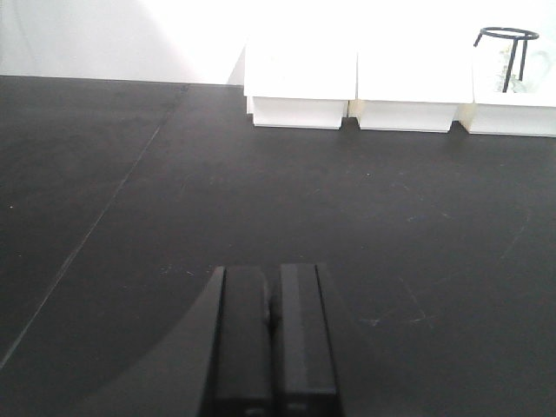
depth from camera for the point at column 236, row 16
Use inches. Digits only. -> 29.8
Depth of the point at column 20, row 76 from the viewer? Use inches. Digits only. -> 31.8
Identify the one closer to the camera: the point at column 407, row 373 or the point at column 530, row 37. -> point at column 407, row 373
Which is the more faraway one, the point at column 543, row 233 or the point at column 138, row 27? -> point at column 138, row 27
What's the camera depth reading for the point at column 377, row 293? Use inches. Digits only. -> 13.4
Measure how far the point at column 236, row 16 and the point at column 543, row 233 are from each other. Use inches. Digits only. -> 22.9
